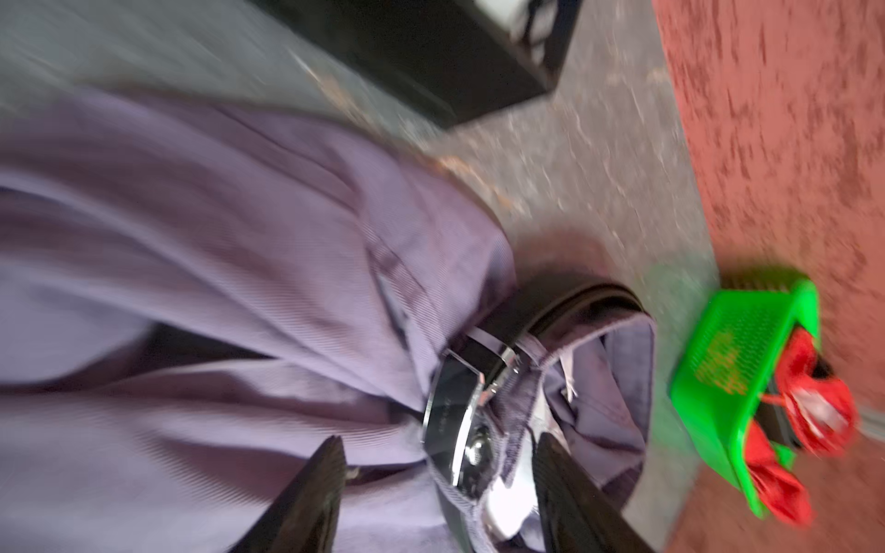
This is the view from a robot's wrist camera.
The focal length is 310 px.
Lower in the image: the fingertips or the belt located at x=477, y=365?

The fingertips are lower in the image.

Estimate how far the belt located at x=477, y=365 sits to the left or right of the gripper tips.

Laterally, the belt located at x=477, y=365 lies away from the gripper tips by 2.3 centimeters right.

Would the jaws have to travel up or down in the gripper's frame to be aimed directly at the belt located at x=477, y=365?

In the gripper's frame, pointing straight at the belt located at x=477, y=365 requires the gripper to move down.

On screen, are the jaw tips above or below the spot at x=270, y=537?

The jaw tips appear above the spot at x=270, y=537 in the picture.

